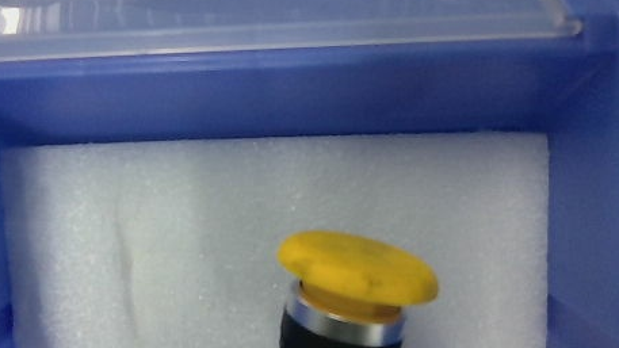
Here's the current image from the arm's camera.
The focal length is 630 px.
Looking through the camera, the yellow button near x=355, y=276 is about 14.0 cm away.
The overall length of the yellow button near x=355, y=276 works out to 3.6 cm.
